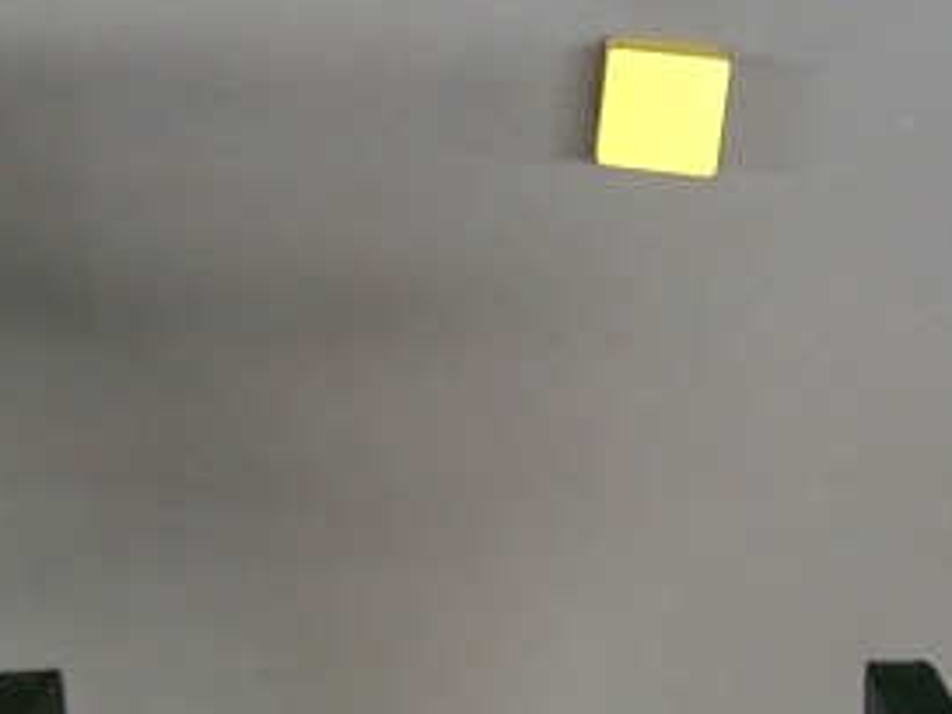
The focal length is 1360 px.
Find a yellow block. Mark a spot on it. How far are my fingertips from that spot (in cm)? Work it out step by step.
Where the fingertips would meet: at (468, 691), depth ≈ 16.4 cm
Yellow block: at (663, 113), depth ≈ 55.1 cm
Ahead = object depth − fingertip depth = 55.1 − 16.4 = 38.7 cm
Right of the fingertips ≈ 5.3 cm
Down from the fingertips ≈ -9.4 cm
Distance = √(ahead² + right² + down²) = √(38.7² + 5.3² + (-9.4)²) = 40.2 cm
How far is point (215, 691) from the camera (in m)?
0.668
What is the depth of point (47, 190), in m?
0.614
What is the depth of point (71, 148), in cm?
60.9
